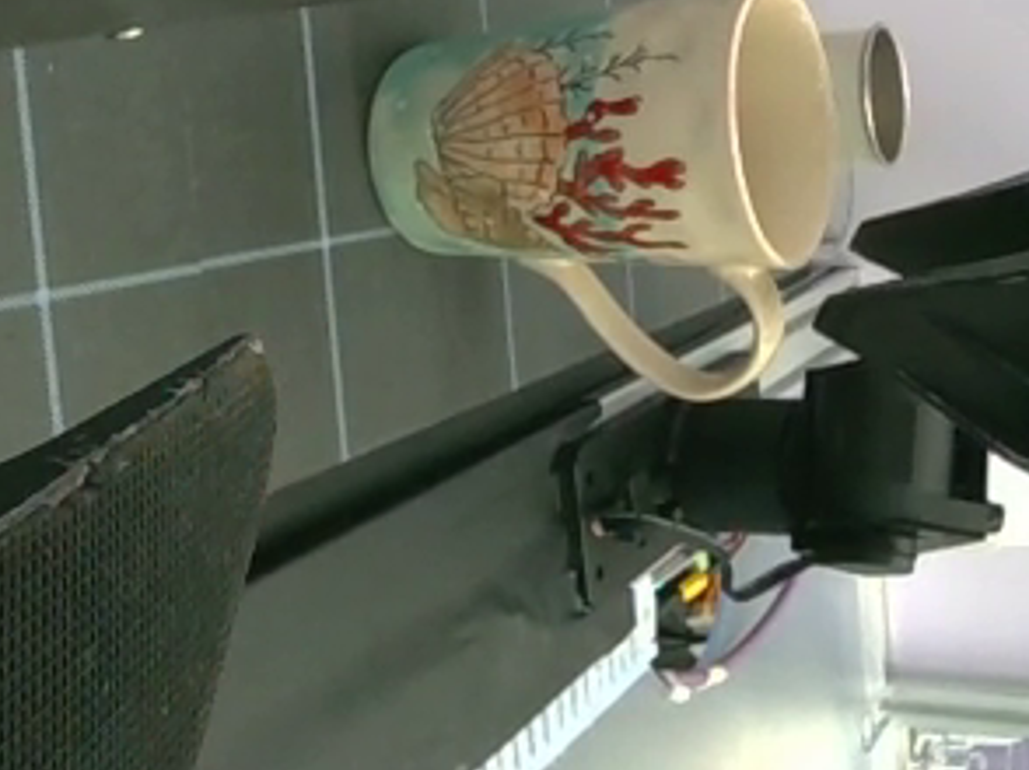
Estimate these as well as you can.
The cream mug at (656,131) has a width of 14.6 cm.
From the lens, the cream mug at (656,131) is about 40.8 cm away.
